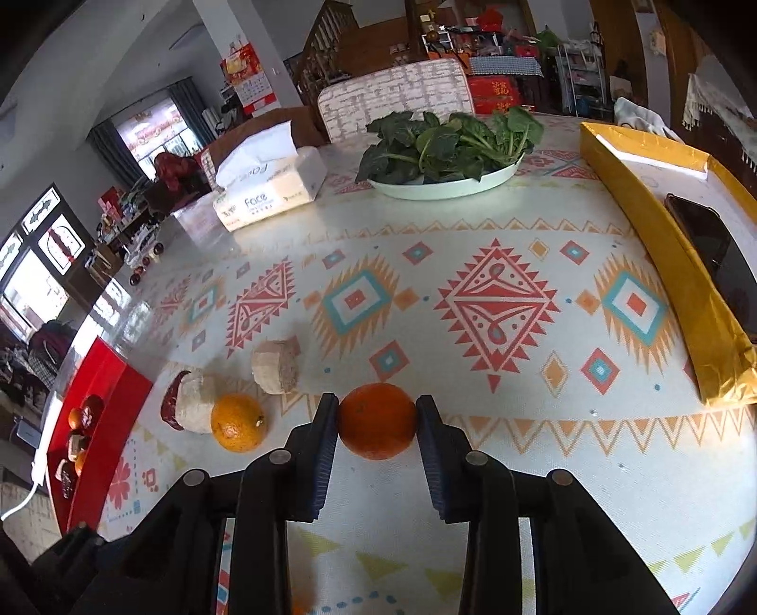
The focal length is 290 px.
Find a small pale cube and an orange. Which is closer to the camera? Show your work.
Small pale cube: pixel (274, 364), depth ≈ 14.4 cm
Orange: pixel (377, 415), depth ≈ 10.7 cm
Compare the depths: 10.7 < 14.4
Closer: orange
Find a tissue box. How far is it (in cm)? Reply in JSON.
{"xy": [274, 186], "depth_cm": 30.2}
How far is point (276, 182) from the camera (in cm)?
29.8
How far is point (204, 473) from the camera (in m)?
0.066
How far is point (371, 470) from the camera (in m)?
0.123
